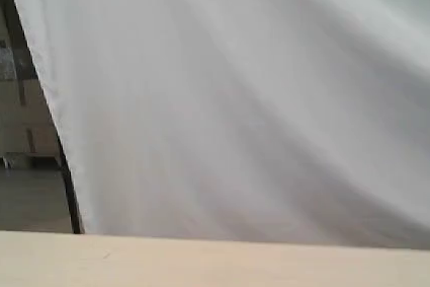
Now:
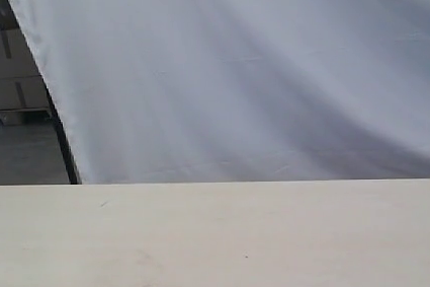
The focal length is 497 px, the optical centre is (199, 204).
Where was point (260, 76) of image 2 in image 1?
[266, 140]
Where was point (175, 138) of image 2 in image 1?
[180, 194]
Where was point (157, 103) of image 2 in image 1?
[165, 160]
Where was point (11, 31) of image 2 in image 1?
[28, 82]
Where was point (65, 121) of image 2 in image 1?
[73, 170]
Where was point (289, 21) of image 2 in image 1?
[297, 91]
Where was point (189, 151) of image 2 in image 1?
[193, 207]
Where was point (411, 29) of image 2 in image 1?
[413, 106]
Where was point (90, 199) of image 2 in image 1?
[94, 250]
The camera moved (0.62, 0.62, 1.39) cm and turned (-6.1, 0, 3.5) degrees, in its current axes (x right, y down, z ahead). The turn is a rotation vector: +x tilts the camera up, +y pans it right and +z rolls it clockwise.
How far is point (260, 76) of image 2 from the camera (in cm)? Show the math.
Match in image 1: (266, 140)
Lens distortion: small
Without the rotation = (266, 140) rotated by (6.1, 0, -3.5) degrees = (262, 81)
Disparity in y = 81 - 76 = 5 px, too small to triangulate
Depth by eye: about 111.4 cm
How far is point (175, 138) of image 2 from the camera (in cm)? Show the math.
Match in image 1: (180, 194)
Lens distortion: small
Without the rotation = (180, 194) rotated by (6.1, 0, -3.5) degrees = (178, 142)
Disparity in y = 142 - 138 = 4 px, too small to triangulate
Depth by eye: about 120.6 cm
